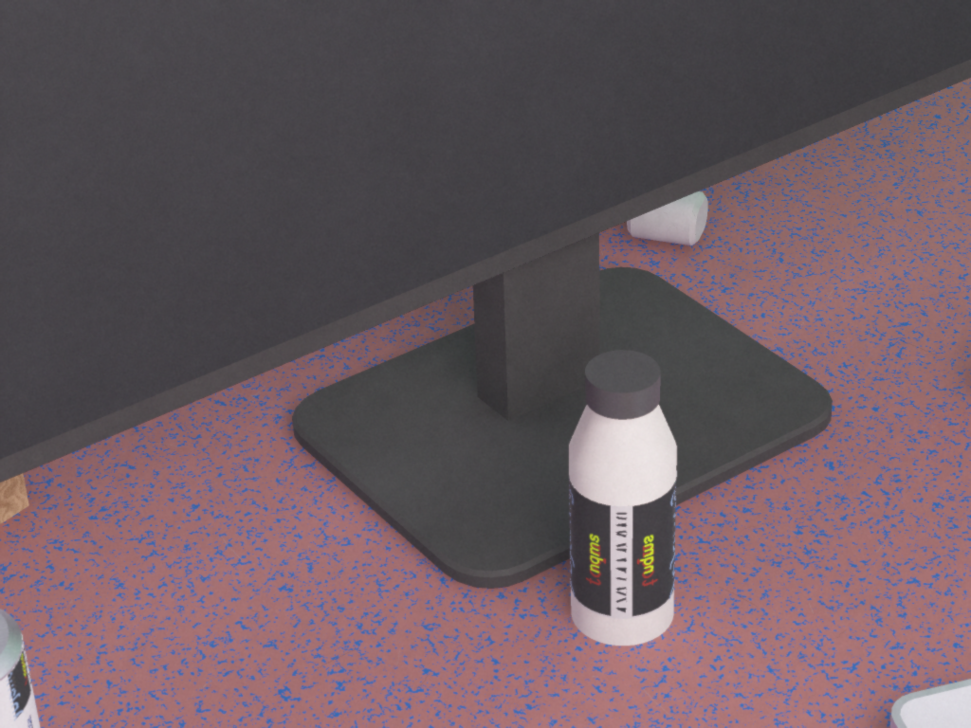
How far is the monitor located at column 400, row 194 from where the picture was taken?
97.1 cm
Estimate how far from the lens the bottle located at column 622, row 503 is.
93.0 cm
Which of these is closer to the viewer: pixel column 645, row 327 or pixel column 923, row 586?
pixel column 923, row 586
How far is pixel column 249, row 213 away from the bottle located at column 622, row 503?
19.0 cm
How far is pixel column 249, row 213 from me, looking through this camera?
92.7 cm
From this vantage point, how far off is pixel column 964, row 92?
136.2 cm
